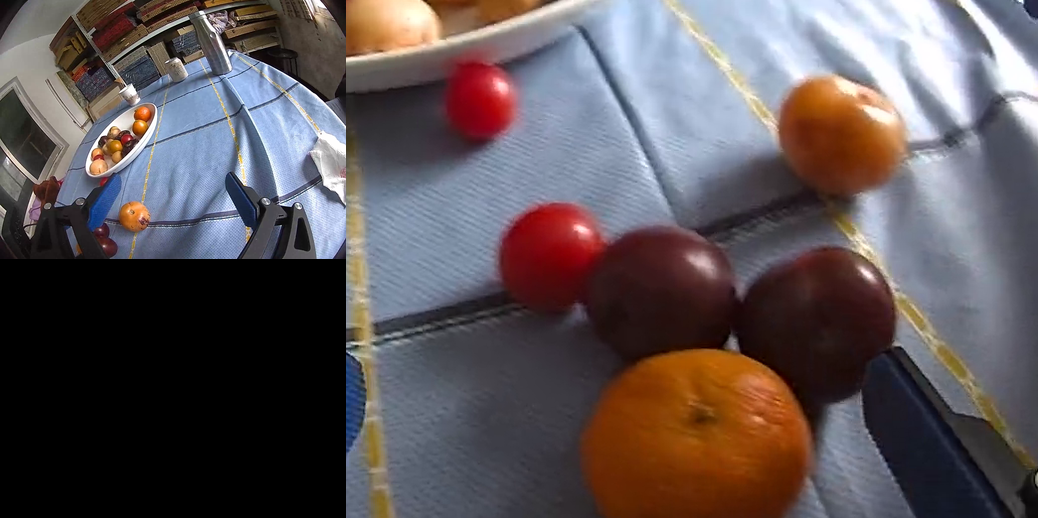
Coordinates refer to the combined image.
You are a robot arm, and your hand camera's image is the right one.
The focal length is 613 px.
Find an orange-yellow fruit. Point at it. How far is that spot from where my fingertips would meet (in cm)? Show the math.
Where the fingertips would meet: pixel (612, 344), depth ≈ 13.1 cm
Orange-yellow fruit: pixel (840, 132), depth ≈ 18.2 cm
Forward = object depth − fingertip depth = 18.2 − 13.1 = 5.1 cm
Right of the fingertips ≈ 7.1 cm
Down from the fingertips ≈ -5.2 cm
Distance = √(forward² + right² + down²) = √(5.1² + 7.1² + (-5.2)²) = 10.2 cm
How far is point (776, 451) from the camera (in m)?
0.107
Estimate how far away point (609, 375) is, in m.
0.159
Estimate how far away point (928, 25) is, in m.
0.280
